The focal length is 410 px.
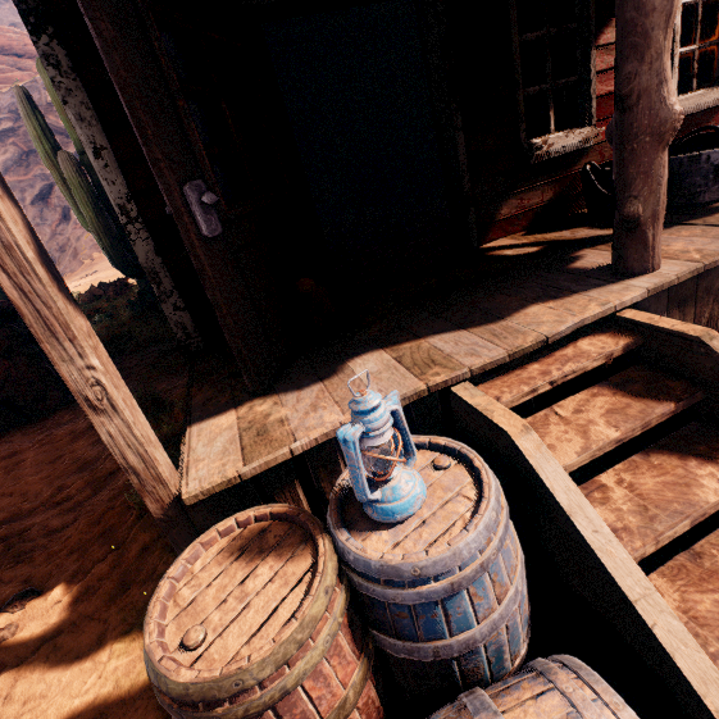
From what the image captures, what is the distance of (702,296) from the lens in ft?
8.87

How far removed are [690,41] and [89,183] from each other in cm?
1030

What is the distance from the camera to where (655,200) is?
2.36m

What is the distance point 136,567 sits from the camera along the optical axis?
2783mm

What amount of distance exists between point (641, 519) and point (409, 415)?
127 centimetres

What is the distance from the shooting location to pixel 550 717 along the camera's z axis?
110 cm

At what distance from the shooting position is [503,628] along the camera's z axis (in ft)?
4.43

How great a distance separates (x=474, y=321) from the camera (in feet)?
8.67

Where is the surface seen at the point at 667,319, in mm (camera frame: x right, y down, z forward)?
(1682, -216, 2170)

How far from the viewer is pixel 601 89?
4.01 metres

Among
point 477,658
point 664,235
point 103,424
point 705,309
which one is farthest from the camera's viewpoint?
point 664,235

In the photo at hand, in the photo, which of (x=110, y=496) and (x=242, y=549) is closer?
(x=242, y=549)

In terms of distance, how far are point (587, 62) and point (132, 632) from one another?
228 inches

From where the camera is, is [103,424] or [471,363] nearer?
[103,424]

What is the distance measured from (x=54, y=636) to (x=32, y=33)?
143 inches

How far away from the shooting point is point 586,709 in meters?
1.09

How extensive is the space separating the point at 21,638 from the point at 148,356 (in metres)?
4.89

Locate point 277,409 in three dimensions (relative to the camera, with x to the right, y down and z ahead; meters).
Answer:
(-0.45, 0.27, 2.28)

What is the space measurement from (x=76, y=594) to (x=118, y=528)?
0.53 meters

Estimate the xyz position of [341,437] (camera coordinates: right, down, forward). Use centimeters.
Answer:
(-5, 24, 126)

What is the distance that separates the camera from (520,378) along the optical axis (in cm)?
219

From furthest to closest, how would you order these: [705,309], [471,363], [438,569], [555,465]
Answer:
[705,309] → [471,363] → [555,465] → [438,569]

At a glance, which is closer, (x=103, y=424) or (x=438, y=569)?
(x=438, y=569)
